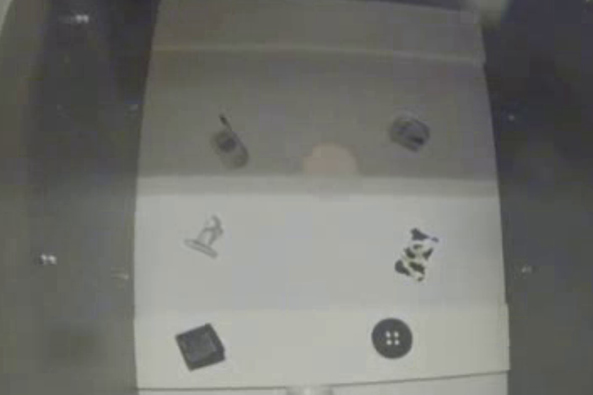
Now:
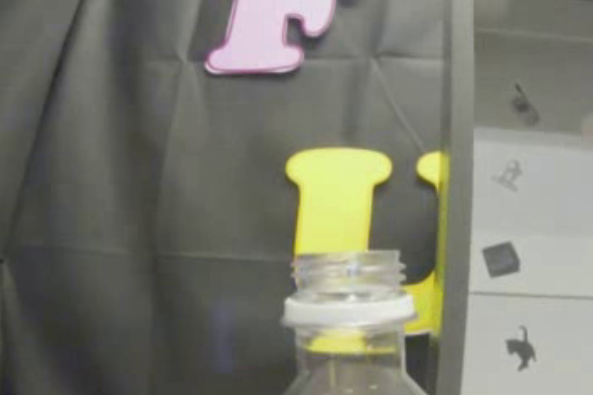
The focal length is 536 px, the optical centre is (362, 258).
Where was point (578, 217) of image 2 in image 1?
[303, 284]
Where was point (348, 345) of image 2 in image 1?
moved
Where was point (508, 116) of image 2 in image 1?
[207, 159]
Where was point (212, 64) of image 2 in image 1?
out of view
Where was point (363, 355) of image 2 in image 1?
moved
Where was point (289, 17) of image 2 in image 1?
hidden
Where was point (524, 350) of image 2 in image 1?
out of view
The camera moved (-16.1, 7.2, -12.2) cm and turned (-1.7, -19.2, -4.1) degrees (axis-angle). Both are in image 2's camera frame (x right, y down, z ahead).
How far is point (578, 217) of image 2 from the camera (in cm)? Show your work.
Same point in image 1: (303, 284)
Lens distortion: too large to triangulate
Depth by eye ≈ 62.7 cm
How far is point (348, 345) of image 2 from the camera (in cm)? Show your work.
Same point in image 1: it moved, so can't triangulate
Depth by eye ≈ 11.3 cm
